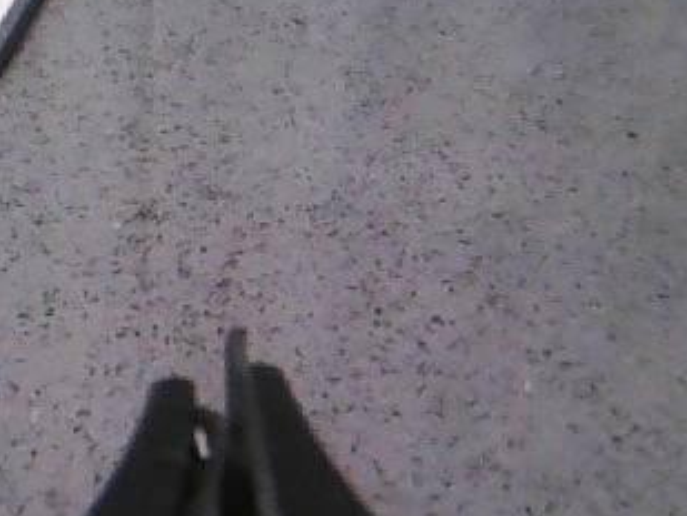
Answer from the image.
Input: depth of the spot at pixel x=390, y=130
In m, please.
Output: I'd say 0.363 metres.
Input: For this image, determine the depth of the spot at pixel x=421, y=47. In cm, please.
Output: The depth is 40.9 centimetres.
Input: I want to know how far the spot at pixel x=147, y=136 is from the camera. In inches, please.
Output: 13.4 inches from the camera.
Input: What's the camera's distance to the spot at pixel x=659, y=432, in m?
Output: Roughly 0.277 metres.
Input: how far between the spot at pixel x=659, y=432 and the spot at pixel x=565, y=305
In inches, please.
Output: Close to 1.7 inches.
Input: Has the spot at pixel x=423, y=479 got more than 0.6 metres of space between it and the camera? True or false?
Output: False.
